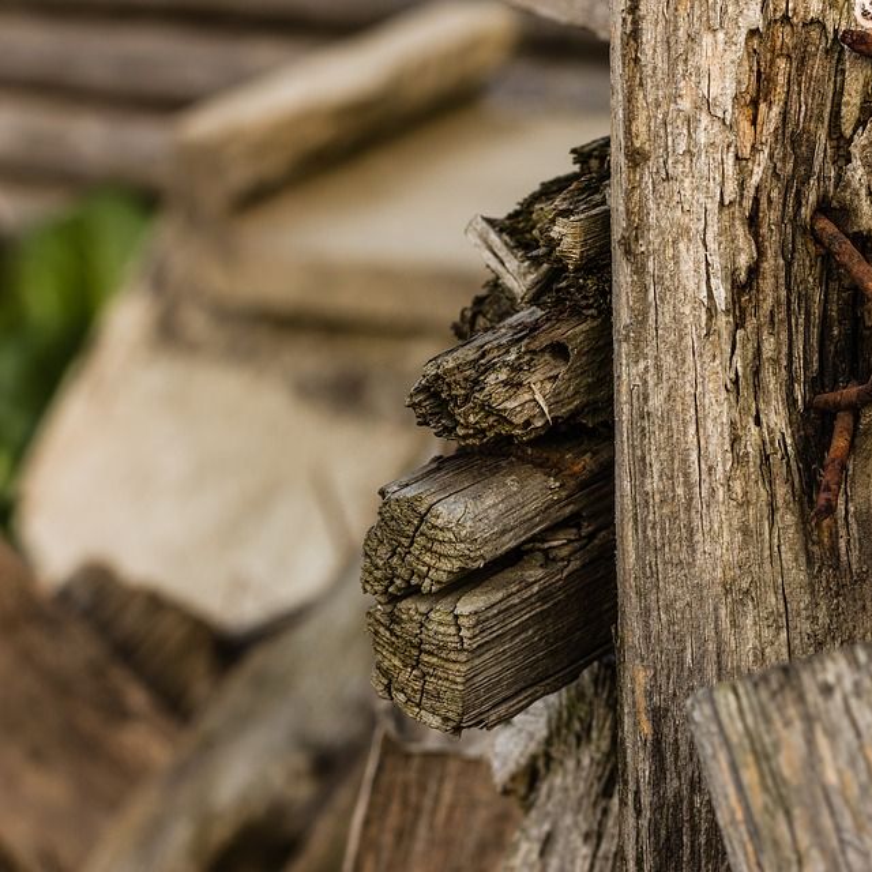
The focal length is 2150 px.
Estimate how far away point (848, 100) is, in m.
0.58
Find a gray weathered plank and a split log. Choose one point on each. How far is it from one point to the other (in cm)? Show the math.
Gray weathered plank: at (502, 630), depth ≈ 62.4 cm
Split log: at (478, 510), depth ≈ 61.0 cm
Offset across the image ≈ 3.6 cm
Depth offset = 62.4 - 61.0 = 1.4 cm
Straight-line distance = √(offset across the image² + depth offset²) = √(3.6² + 1.4²) = 3.9 cm
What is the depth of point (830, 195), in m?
0.58
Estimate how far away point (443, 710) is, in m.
0.63
